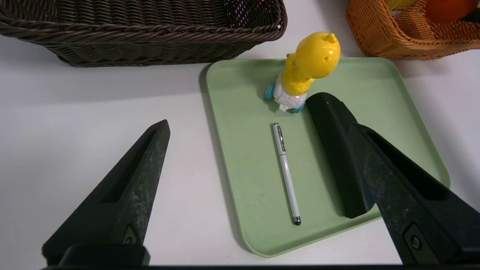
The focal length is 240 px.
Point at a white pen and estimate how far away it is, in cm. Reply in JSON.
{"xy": [277, 130], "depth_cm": 34.0}
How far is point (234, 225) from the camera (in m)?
0.287
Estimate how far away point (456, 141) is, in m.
0.461
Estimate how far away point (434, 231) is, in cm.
6.8
